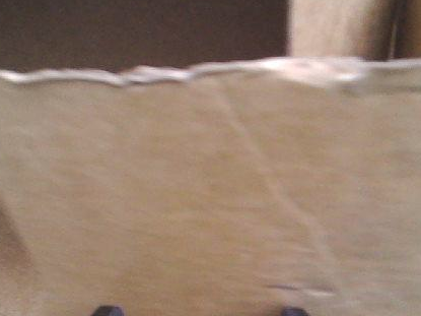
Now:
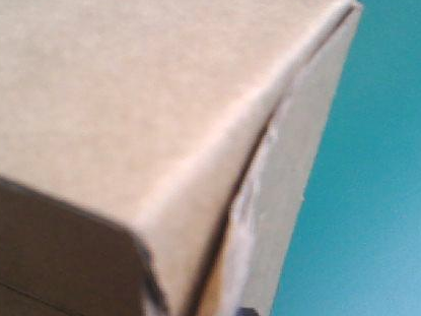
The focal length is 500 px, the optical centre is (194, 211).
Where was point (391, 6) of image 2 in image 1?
out of view
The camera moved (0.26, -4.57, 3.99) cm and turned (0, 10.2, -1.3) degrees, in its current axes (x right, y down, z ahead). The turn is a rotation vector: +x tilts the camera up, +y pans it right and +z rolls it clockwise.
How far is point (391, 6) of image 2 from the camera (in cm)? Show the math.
Match in image 1: out of view, so can't triangulate
Estimated depth ≈ 40.4 cm
